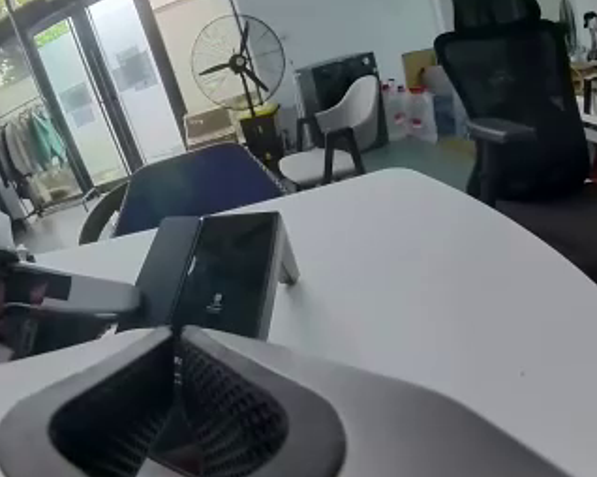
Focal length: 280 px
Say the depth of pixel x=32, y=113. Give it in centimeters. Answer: 192.4
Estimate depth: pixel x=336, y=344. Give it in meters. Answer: 0.242
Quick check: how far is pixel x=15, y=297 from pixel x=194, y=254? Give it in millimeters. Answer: 142
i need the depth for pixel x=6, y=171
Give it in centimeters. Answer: 206.6
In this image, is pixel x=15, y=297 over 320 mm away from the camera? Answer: Nope.
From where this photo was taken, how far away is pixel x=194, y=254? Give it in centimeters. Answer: 22.0
